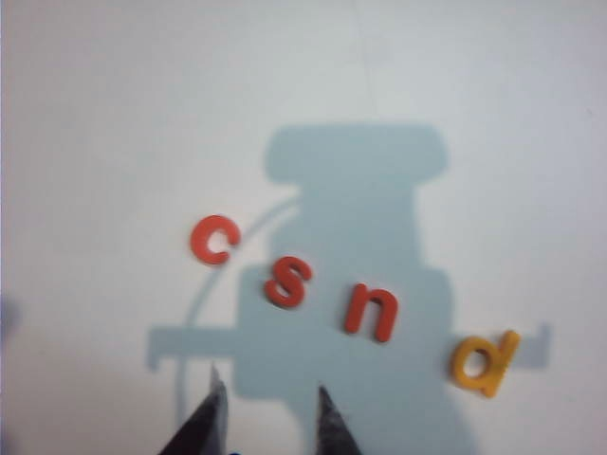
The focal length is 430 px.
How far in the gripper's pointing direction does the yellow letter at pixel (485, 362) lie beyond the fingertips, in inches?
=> 3.0 in in the pointing direction.
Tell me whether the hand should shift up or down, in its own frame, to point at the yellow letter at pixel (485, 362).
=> Go down.
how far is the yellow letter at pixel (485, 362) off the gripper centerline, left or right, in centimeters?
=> It's 8.8 cm to the right.
